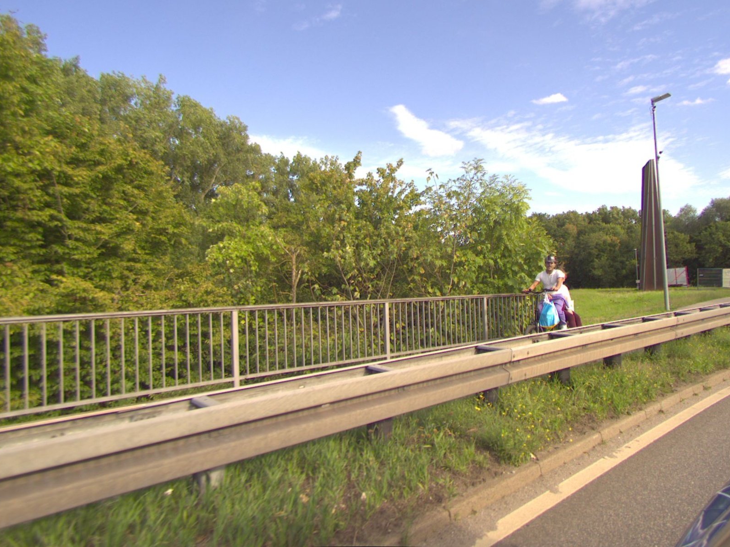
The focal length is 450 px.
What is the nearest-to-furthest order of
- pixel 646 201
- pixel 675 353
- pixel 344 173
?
1. pixel 675 353
2. pixel 344 173
3. pixel 646 201

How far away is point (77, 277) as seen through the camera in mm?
9360

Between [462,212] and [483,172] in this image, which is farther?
[483,172]

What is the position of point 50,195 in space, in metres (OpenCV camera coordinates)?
(-6.25, -1.49, 9.04)

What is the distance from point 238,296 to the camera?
13616mm

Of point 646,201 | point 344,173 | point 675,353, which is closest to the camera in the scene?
point 675,353

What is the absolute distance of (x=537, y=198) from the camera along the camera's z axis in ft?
28.9

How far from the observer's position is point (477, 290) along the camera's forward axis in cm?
924

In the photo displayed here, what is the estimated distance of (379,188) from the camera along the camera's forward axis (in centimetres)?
1402

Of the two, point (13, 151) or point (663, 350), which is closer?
point (663, 350)

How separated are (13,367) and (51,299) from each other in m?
2.10

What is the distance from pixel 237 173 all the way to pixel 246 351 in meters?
61.3

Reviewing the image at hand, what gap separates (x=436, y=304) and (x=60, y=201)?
776cm

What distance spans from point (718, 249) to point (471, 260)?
281 feet

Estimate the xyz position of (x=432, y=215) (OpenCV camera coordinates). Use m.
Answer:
(1.52, -1.25, 10.11)

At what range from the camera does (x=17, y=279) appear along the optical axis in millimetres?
8569

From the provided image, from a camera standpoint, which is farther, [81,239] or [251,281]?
[251,281]

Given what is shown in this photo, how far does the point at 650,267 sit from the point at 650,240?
7.97 ft

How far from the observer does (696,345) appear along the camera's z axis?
716cm

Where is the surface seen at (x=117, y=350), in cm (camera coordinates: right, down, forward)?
(-508, 152, 936)

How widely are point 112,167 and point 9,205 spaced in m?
2.06

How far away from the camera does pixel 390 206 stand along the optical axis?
1357 centimetres

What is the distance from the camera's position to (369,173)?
12720 mm
